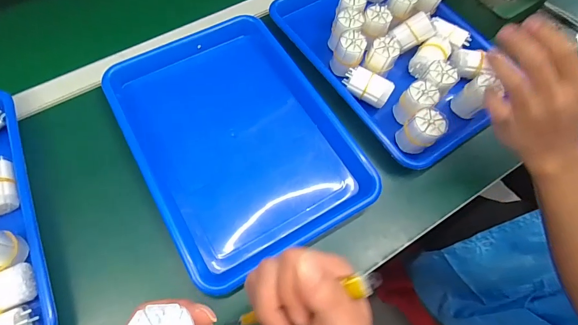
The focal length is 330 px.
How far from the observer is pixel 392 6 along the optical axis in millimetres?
499

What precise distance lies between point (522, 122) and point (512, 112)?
1.4 cm

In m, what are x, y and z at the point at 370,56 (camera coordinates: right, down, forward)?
(0.108, -0.145, 0.464)

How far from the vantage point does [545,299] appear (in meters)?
0.56

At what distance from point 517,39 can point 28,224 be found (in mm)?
543

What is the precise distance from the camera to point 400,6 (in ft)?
1.64

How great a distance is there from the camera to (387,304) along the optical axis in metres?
1.11

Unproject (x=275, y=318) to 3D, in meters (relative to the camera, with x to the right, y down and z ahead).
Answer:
(-0.011, 0.105, 0.230)

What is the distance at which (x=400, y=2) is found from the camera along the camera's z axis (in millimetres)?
497

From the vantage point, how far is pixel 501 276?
2.059 ft

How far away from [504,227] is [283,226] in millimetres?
405

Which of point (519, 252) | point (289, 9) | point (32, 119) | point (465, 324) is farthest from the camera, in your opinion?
point (465, 324)

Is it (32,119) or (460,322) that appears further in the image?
(460,322)

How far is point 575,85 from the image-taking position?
0.34m

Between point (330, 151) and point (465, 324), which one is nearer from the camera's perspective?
point (330, 151)

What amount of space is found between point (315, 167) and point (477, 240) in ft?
1.20

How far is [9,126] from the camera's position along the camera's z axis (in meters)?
0.37

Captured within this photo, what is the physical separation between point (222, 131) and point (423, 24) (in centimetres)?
31.8

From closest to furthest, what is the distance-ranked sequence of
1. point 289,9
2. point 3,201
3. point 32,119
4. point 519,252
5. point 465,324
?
point 3,201 < point 32,119 < point 289,9 < point 519,252 < point 465,324

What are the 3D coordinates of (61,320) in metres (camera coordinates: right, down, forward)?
(-0.245, 0.170, 0.338)

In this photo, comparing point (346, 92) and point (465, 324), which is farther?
point (465, 324)

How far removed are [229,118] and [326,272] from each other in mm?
279

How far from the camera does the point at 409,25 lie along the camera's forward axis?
1.620ft
